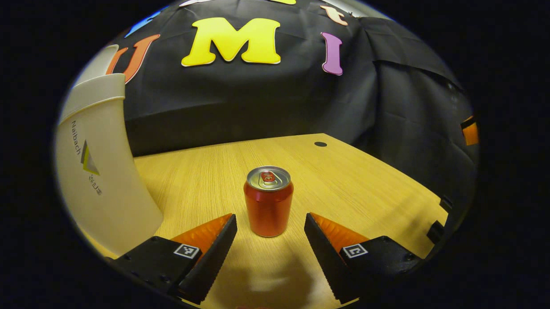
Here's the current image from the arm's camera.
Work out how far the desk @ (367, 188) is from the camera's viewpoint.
Around 29.6 centimeters

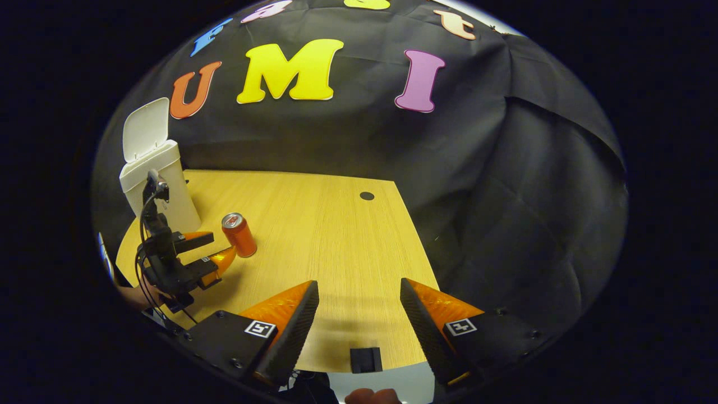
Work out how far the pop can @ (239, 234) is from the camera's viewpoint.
Around 32.3 centimeters

